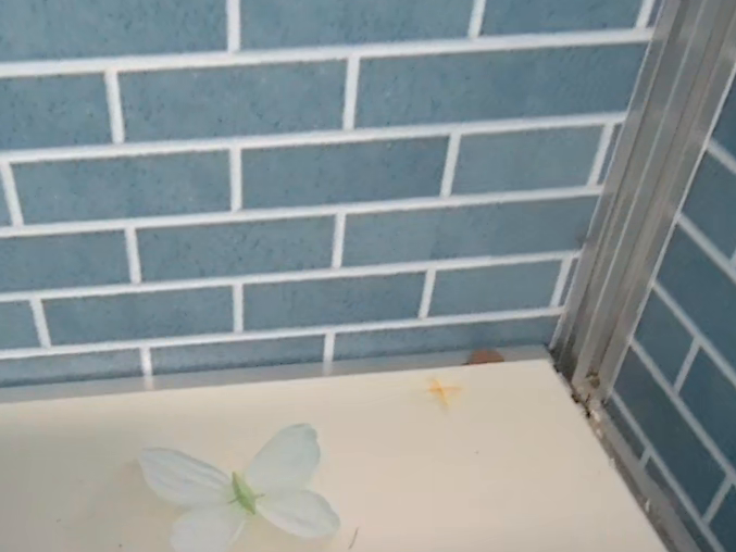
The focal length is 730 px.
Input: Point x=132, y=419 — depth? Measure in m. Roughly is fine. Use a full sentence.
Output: From where the picture was taken, point x=132, y=419 is about 0.42 m away.
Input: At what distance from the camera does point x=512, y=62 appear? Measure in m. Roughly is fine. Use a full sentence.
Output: Point x=512, y=62 lies at roughly 0.44 m from the camera.
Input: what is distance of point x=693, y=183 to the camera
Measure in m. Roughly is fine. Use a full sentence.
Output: Along the camera's viewing axis, point x=693, y=183 is 0.47 m out.
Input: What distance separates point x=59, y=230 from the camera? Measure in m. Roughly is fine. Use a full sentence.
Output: Along the camera's viewing axis, point x=59, y=230 is 0.41 m out.
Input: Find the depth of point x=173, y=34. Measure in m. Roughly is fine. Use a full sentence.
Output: The distance from the camera to point x=173, y=34 is 0.38 m.
